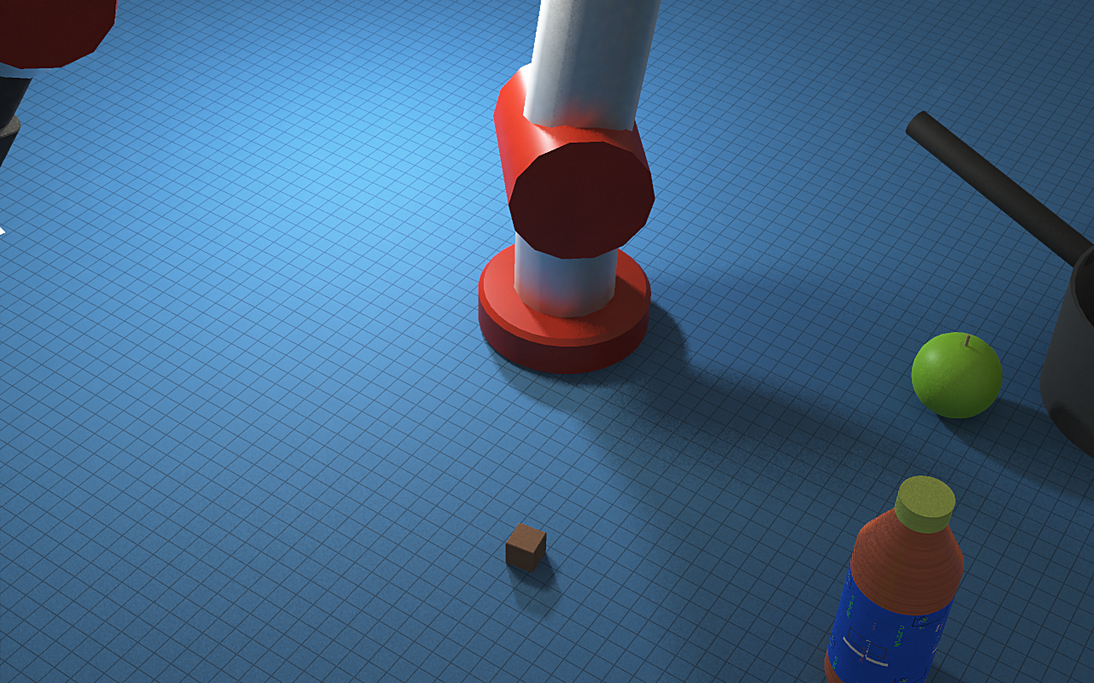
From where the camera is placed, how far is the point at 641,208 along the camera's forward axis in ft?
3.289

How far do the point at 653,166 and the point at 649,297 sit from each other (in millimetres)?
218

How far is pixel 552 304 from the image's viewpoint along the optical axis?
1076mm

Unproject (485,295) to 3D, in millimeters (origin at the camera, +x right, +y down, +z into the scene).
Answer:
(-45, -34, 1098)

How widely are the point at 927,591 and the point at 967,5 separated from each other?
0.886 m

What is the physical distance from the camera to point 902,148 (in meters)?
1.319

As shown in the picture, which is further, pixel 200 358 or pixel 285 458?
pixel 200 358

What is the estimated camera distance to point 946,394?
1.033 metres

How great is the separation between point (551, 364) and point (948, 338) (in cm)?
28.3

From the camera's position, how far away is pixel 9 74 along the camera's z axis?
2.849ft

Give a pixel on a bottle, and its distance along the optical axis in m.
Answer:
(897,590), 0.806 m

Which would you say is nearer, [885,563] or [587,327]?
[885,563]

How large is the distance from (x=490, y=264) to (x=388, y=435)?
0.550ft

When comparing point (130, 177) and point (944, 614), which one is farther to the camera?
point (130, 177)

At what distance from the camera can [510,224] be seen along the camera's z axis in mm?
1220

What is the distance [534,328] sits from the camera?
107.3 centimetres

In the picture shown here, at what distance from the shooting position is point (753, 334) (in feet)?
3.700

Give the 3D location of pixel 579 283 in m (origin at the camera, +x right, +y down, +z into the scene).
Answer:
(0.024, -0.042, 1.062)
